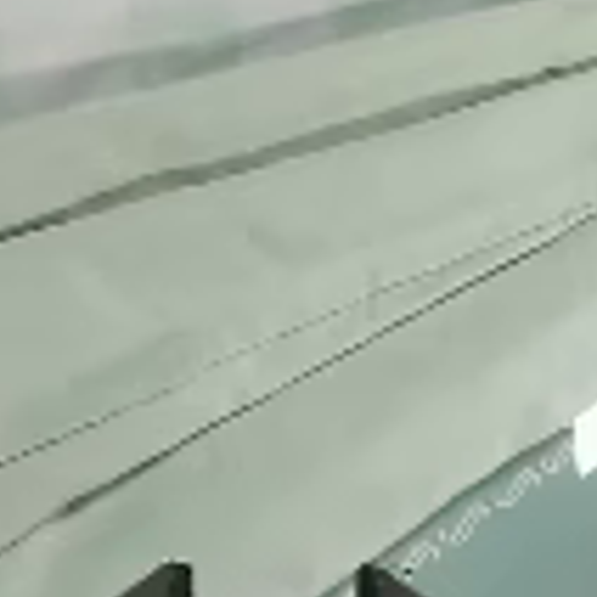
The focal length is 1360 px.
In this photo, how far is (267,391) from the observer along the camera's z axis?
35.1cm

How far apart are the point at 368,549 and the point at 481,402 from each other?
2.84 inches

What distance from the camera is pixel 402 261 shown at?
0.399 m

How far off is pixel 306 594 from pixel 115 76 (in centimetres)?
14.8

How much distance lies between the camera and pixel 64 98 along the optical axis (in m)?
0.299

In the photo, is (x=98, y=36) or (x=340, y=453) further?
(x=340, y=453)

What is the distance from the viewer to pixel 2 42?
11.27 inches

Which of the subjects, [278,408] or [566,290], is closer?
[278,408]

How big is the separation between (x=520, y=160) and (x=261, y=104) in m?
0.131

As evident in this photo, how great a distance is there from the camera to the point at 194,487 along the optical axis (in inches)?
13.00

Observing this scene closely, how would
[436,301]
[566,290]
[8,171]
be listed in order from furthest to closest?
[566,290] > [436,301] > [8,171]

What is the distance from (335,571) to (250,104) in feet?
0.426

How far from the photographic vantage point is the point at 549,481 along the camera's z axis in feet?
1.569

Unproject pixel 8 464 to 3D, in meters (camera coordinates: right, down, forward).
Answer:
(-0.062, 0.035, 0.286)

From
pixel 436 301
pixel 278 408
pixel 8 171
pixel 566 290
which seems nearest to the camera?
pixel 8 171

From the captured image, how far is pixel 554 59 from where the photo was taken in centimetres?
47.1

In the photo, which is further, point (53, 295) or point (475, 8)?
point (475, 8)

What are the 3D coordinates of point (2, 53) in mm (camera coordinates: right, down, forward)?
(-62, -51, 286)

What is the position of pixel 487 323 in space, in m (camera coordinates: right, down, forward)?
(0.061, 0.008, 0.437)

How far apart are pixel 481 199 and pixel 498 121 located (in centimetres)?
2.8

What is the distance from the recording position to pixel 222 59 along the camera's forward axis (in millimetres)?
339

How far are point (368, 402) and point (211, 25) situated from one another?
0.380 ft

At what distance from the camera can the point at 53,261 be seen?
0.971 ft
